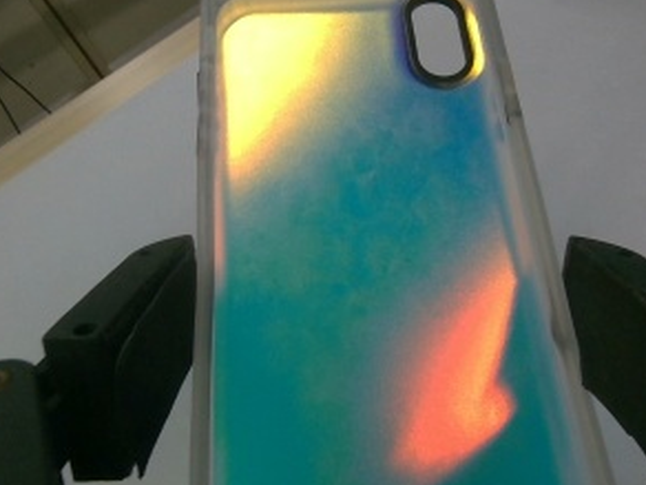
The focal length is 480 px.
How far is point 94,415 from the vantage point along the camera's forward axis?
68 mm

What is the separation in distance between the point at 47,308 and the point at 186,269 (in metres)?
0.19

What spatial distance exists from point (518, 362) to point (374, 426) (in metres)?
0.03

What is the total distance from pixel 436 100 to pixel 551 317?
0.05 m

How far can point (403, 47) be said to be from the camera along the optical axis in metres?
0.10

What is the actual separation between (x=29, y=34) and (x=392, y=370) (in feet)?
4.75

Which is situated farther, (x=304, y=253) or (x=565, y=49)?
(x=565, y=49)

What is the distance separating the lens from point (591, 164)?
205mm

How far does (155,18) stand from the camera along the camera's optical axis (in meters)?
1.40

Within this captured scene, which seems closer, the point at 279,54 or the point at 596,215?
the point at 279,54

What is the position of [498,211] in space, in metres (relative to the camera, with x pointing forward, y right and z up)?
(0.088, 0.032, 0.006)

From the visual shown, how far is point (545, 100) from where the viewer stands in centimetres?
23.6

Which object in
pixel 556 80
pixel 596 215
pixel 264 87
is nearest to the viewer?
pixel 264 87

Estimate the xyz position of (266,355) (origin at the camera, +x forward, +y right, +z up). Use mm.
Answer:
(81, -9, -19)

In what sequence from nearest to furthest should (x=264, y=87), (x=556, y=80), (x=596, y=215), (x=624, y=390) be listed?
(x=624, y=390)
(x=264, y=87)
(x=596, y=215)
(x=556, y=80)

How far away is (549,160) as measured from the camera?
0.21m

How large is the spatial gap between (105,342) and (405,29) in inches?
3.30

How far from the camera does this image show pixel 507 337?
0.268ft

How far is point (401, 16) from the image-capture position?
0.339ft

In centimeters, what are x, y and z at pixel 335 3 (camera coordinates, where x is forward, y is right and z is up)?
(10.5, 0.3, 5.3)

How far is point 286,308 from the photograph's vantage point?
84 mm
